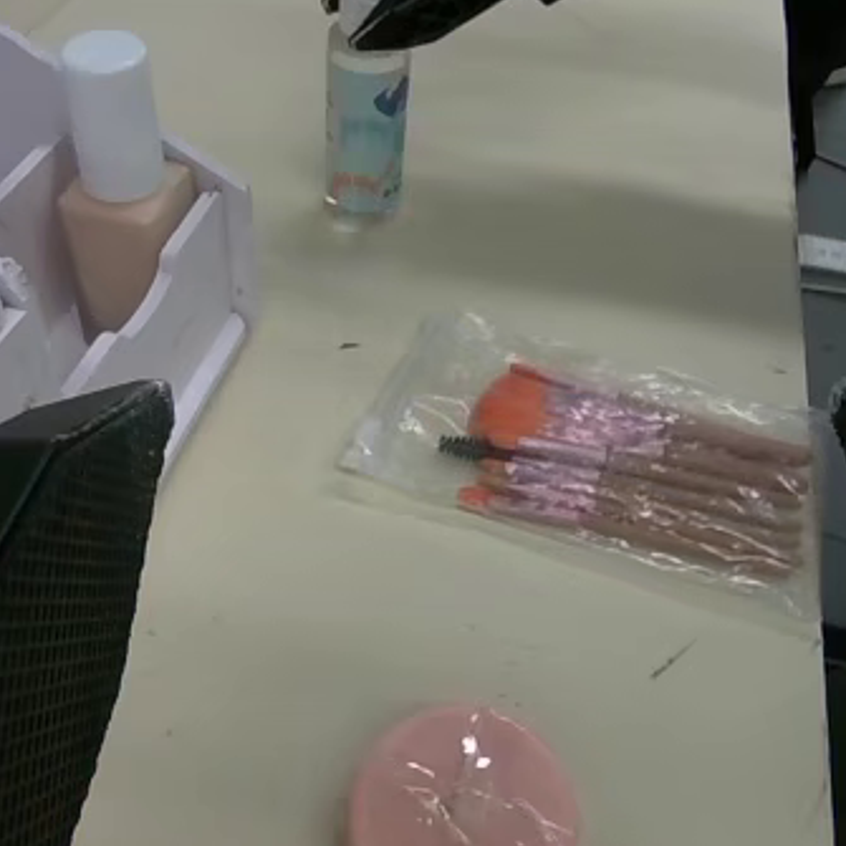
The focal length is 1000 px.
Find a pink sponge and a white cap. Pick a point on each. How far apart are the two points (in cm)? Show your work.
Pink sponge: pixel (460, 811), depth: about 24.1 cm
White cap: pixel (107, 92), depth: about 28.1 cm
Gap across the image: about 20.9 cm
Depth gap = 28.1 - 24.1 = 4.0 cm
Distance = sqrt(gap across the image^2 + depth gap^2) = sqrt(20.9^2 + 4.0^2) = 21.3 cm
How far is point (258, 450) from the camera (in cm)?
32.8
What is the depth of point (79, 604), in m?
0.08
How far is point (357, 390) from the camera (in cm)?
34.8
